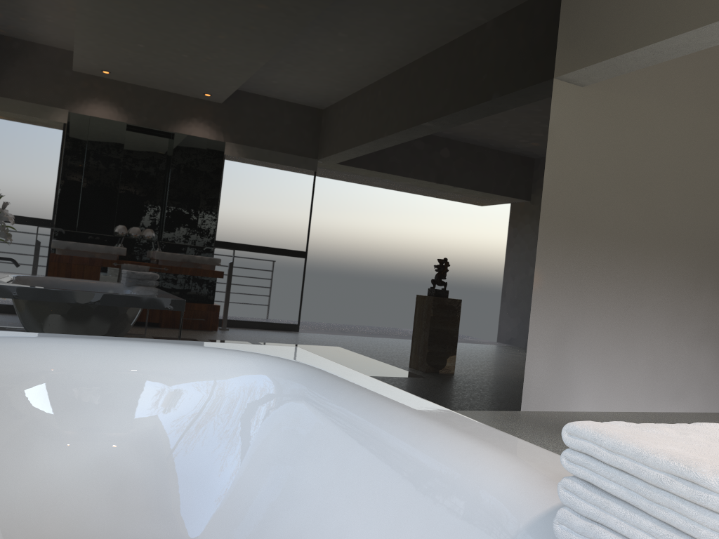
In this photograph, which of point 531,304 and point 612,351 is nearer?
point 531,304

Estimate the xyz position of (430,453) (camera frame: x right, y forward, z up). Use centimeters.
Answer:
(13, 114, -35)

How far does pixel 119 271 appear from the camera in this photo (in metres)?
3.13

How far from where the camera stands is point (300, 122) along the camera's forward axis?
11.6 feet

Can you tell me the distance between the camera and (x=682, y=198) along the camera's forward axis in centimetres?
492

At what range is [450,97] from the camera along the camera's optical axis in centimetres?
396

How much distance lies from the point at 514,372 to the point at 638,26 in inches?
90.5

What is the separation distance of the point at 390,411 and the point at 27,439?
1.03 meters

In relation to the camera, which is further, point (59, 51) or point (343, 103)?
point (343, 103)

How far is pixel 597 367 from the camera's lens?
4.56m

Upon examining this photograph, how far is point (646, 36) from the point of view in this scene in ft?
12.0

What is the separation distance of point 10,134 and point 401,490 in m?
2.66

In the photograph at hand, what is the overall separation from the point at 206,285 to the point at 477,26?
240cm

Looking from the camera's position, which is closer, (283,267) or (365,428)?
(365,428)

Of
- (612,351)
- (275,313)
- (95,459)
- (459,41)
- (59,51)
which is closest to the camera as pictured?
(95,459)

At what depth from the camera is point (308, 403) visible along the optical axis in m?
1.65

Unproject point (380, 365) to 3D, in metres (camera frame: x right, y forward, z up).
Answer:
(0.13, 3.79, -0.62)

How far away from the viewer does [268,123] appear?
3.45 meters

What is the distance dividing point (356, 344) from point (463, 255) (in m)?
0.93

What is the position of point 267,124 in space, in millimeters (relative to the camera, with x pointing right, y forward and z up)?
(-511, 3449, 769)

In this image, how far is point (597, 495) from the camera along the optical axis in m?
0.69

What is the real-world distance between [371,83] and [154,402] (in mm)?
2466

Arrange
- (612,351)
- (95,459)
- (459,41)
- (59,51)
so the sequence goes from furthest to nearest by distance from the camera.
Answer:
1. (612,351)
2. (459,41)
3. (59,51)
4. (95,459)
